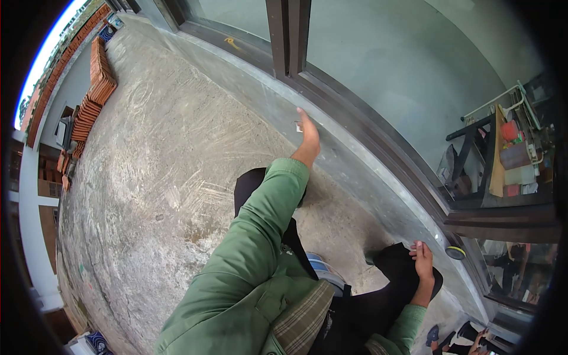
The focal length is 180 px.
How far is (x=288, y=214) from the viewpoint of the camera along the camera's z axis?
15.18 inches

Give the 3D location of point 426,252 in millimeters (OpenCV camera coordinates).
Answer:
(442, 231, 425)

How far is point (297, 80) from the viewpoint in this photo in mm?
475

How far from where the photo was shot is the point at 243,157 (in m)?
0.970

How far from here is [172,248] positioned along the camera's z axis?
88.3 centimetres

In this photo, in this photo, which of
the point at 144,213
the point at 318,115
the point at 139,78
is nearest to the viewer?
the point at 318,115

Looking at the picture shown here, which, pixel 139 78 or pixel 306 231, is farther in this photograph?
pixel 139 78

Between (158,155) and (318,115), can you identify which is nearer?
(318,115)

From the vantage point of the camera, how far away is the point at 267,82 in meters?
0.536

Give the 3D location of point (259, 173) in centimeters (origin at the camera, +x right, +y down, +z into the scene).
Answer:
(-7.2, -1.6, 45.4)

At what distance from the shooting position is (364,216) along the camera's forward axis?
3.050ft

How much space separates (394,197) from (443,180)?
75.6cm

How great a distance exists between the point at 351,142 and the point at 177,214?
3.225ft

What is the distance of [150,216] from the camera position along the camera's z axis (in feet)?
2.990

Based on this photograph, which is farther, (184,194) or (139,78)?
(139,78)

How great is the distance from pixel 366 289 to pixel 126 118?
7.188 feet

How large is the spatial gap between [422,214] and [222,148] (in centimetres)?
100.2

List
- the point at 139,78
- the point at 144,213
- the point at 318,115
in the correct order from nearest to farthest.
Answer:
the point at 318,115 < the point at 144,213 < the point at 139,78

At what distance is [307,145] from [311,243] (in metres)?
0.619

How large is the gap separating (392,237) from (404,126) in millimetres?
647

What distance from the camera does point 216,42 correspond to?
1.764 feet

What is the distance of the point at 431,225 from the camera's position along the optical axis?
0.467 meters

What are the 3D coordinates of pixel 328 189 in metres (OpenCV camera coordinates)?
(0.213, 0.050, 0.943)
